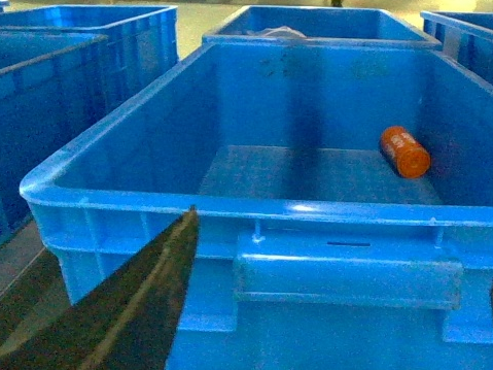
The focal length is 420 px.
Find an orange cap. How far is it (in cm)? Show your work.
Pixel: (405, 153)
Edges: (393, 164), (417, 140)
Apparent span = √((417 − 393)² + (164 − 140)²) = 34 px
Actual span ≈ 4.5 cm
Depth = focal length × actual span ÷ apparent span = 420 × 4.5 ÷ 34 = 55.6 cm
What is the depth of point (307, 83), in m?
0.587
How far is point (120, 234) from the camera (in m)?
0.199
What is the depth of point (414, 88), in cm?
58.5
